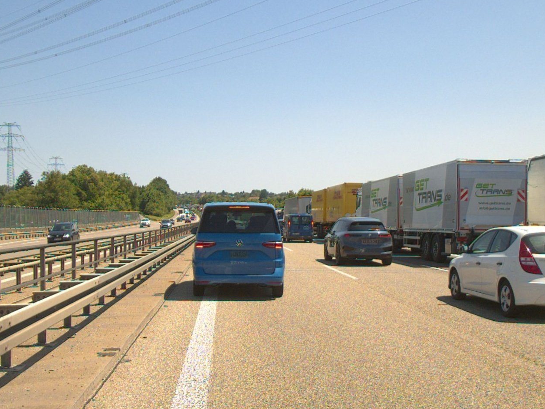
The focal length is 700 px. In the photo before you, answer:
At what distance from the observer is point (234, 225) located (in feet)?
45.6

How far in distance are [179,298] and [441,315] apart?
517 centimetres

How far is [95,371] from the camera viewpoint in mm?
6764

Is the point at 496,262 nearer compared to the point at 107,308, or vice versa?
the point at 107,308

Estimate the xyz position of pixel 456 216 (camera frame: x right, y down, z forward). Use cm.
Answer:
(655, 39, 2520)

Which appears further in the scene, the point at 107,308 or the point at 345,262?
the point at 345,262

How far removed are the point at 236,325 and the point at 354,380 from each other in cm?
395

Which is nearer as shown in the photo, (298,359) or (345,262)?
(298,359)

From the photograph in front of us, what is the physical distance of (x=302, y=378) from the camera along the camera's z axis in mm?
6939

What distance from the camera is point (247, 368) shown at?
7374 millimetres

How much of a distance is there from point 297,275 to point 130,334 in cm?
1159

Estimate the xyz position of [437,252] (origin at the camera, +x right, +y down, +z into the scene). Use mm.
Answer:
(6494, 1801, 27892)

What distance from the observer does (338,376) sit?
273 inches

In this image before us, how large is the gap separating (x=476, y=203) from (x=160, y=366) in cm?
1990

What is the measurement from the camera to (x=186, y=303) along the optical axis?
43.3ft

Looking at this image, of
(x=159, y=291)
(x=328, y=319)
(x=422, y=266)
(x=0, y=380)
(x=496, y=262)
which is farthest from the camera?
(x=422, y=266)

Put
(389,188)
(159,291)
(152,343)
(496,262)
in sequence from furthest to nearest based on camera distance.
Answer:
(389,188), (159,291), (496,262), (152,343)

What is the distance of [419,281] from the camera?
18.6 meters

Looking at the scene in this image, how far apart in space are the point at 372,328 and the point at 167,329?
9.87 ft

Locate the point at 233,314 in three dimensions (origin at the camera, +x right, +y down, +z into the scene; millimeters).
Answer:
(-654, 1740, 11590)

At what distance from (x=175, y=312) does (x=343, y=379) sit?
17.9 feet

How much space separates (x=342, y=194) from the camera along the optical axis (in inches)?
1938

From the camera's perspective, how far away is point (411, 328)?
409 inches
